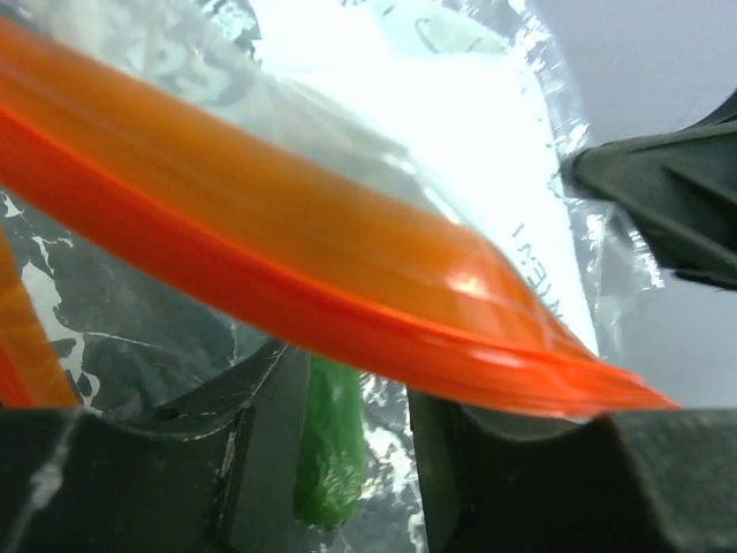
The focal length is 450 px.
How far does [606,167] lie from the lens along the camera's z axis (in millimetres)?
180

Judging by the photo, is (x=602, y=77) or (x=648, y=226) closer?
(x=648, y=226)

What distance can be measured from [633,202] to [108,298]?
19.4cm

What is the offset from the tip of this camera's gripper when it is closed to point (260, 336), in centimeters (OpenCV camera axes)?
(-3.8, 0.4, 3.1)

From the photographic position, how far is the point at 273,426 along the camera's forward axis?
0.097 metres

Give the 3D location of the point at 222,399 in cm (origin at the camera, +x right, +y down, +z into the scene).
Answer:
(-2.6, 2.3, 8.5)

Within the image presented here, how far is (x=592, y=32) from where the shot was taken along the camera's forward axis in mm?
476

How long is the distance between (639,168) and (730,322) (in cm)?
46.8

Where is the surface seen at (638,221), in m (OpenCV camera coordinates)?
(0.116, -0.024, 0.186)

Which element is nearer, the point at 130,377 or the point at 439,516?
the point at 439,516

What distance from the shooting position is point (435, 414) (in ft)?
0.293

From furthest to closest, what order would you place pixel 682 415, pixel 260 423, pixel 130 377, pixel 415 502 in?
1. pixel 415 502
2. pixel 130 377
3. pixel 260 423
4. pixel 682 415

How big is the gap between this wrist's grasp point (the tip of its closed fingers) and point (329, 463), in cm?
4.3

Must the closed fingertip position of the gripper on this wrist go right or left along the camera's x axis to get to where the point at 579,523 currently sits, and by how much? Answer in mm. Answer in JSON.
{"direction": "right", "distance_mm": 21}

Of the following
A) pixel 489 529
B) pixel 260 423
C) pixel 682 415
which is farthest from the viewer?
pixel 260 423

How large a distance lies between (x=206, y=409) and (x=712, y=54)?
0.574 meters

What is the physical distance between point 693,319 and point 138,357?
608mm

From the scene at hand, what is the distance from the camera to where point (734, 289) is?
7.62 inches

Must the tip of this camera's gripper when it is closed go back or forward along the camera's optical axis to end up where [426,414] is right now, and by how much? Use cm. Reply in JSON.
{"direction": "back", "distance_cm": 4.7}

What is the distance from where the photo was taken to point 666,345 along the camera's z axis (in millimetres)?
553

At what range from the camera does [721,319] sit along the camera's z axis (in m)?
0.516

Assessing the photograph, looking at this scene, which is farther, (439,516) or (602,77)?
(602,77)

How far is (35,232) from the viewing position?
4.75 inches

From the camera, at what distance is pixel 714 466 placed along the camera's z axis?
0.031 meters

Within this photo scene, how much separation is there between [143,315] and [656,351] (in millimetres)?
614

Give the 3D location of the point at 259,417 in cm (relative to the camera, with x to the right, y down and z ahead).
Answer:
(-1.9, 2.5, 8.3)

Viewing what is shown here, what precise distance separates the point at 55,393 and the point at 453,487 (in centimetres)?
10.1
